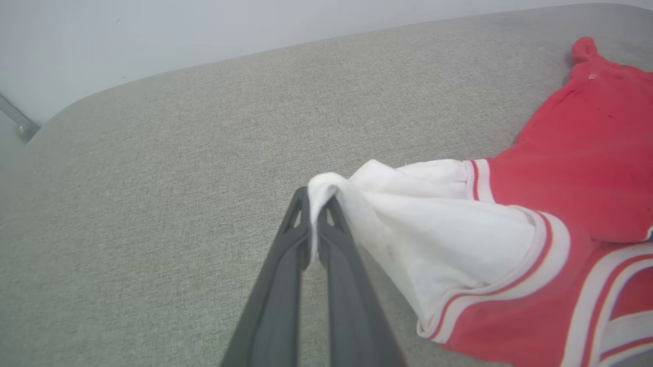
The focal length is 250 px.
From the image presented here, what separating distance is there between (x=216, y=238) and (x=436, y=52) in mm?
334

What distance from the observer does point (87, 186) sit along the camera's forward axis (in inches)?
9.15

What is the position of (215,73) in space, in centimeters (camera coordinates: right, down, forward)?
(-16.3, -14.8, 35.9)

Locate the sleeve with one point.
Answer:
(438, 230)

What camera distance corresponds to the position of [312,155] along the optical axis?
0.738 feet

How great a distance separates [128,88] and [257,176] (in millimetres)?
317

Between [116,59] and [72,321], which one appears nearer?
[72,321]

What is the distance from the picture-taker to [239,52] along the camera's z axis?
562mm

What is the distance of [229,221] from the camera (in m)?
0.191

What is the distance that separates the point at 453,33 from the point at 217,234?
1.339 ft

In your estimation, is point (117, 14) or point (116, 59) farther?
point (116, 59)

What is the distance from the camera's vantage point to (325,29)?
0.560 m

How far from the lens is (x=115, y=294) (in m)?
0.166

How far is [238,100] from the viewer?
0.965 feet

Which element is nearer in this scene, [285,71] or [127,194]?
[127,194]

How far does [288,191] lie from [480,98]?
0.216 m

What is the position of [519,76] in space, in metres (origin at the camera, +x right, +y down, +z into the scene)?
(0.215, -0.111, 0.272)

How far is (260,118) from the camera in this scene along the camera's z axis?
0.871ft
